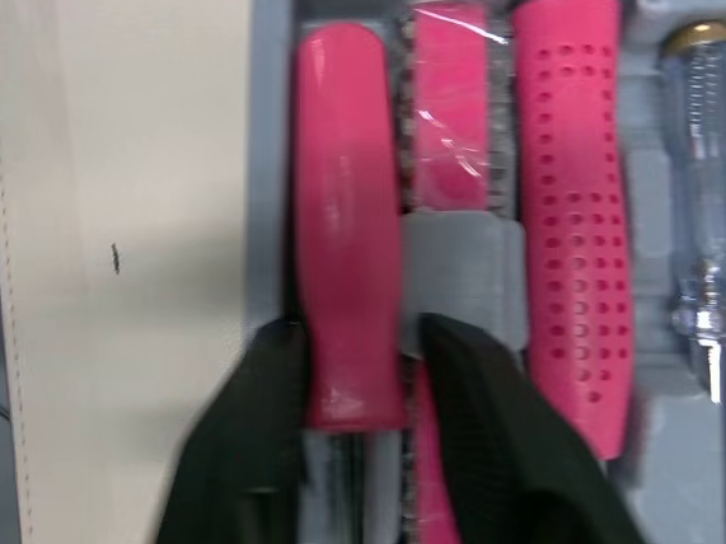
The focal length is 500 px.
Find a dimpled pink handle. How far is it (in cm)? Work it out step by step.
Pixel: (567, 29)
Edge pixels: (527, 227), (625, 223)
Apparent span = sqrt((625 - 527)**2 + (227 - 223)**2) = 98 px
Physical span ~ 2.0 cm
Distance from the camera = focal length * physical span / apparent span = 500 * 2.0 / 98 = 10.2 cm
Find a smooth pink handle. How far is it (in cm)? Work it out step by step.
Pixel: (347, 196)
Edge pixels: (343, 23), (352, 431)
Apparent span = sqrt((352 - 343)**2 + (431 - 23)**2) = 408 px
Physical span ~ 8.0 cm
Distance from the camera = focal length * physical span / apparent span = 500 * 8.0 / 408 = 9.8 cm
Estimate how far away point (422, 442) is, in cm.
10.5
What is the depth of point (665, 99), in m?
0.113
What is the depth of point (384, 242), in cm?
9.6
